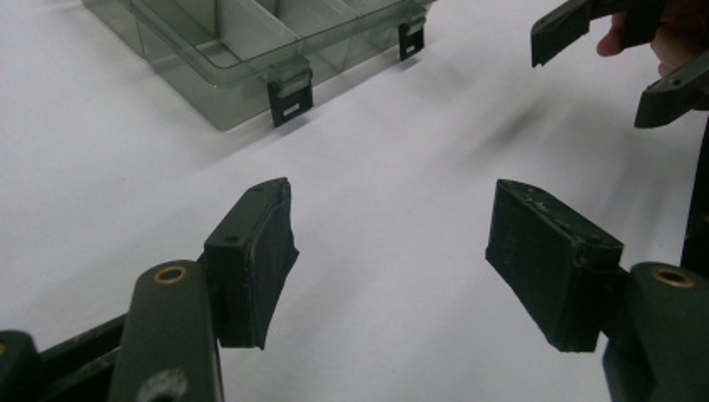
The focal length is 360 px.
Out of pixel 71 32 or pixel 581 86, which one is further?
pixel 581 86

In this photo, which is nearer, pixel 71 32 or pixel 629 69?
pixel 71 32

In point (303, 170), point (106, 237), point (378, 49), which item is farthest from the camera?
point (378, 49)

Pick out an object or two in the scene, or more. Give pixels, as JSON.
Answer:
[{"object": "box", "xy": [253, 51]}]

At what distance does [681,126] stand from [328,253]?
369 millimetres

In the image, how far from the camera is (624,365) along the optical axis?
62 mm

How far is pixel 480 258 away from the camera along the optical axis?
0.191 m

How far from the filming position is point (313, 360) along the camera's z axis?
0.462ft

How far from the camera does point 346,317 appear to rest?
0.154 meters

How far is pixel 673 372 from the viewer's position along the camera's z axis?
48 mm

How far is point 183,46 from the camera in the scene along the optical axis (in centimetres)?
15.8

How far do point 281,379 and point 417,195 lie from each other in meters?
0.115

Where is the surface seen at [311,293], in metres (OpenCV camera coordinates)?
(-0.018, 0.040, 0.155)

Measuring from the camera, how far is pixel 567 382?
0.166 metres

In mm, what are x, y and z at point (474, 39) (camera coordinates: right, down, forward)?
(105, -143, 319)

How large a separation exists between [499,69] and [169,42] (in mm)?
250

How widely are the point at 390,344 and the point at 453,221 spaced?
0.257 ft

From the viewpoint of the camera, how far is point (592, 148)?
27.7 centimetres
